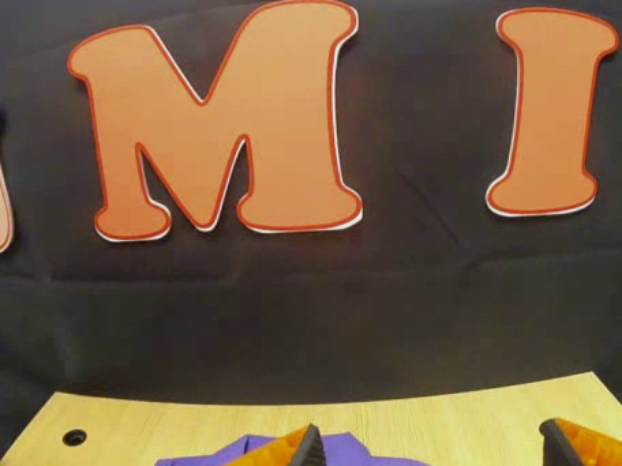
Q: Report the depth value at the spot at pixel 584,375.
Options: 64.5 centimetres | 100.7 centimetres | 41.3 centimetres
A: 64.5 centimetres
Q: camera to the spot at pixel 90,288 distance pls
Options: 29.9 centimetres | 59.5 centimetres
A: 59.5 centimetres
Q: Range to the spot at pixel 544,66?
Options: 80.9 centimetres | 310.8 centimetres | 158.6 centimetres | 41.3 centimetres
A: 41.3 centimetres
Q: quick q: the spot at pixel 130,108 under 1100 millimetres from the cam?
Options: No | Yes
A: Yes
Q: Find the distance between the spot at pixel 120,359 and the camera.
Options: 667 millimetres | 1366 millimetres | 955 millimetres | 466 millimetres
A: 667 millimetres
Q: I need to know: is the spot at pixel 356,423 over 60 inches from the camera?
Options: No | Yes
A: No
